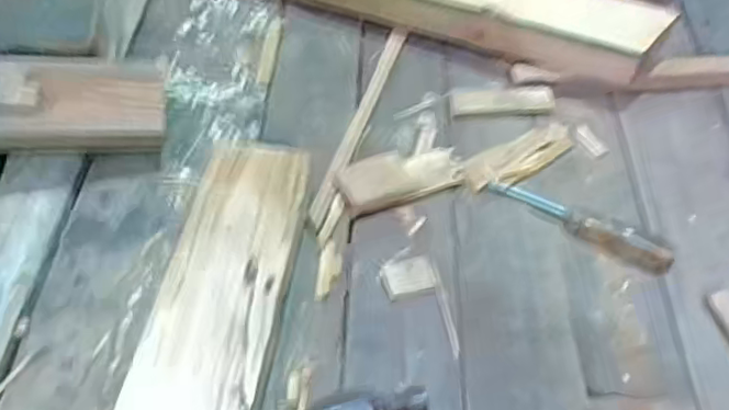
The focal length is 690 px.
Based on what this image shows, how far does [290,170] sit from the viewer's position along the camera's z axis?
2.189 ft

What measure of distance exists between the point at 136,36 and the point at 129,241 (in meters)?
0.302

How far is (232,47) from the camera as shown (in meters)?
0.855

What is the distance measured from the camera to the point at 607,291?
26.61 inches

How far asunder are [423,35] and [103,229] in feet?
1.533

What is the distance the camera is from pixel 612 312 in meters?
0.657

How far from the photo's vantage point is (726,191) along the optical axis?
0.774 metres

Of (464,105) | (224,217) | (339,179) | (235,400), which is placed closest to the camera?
(235,400)

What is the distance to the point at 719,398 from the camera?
0.613 m

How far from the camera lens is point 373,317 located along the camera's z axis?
0.637m

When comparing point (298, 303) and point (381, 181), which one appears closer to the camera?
point (298, 303)

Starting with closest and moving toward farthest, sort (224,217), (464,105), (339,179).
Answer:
(224,217) → (339,179) → (464,105)

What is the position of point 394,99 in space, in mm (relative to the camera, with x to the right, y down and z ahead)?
(36, -126, 817)

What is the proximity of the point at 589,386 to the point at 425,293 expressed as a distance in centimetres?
16.7

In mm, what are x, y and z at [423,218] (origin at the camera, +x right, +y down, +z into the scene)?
(61, 14, 711)

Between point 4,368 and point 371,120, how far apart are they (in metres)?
0.444

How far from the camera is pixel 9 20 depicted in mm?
758

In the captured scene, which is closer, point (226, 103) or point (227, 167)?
point (227, 167)

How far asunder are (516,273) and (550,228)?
7.6 centimetres

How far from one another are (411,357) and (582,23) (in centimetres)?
46.9

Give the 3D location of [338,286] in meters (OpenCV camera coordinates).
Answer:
(-0.024, 0.078, 0.652)

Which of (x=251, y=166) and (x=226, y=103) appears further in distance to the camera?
(x=226, y=103)

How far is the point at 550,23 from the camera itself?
82.8cm
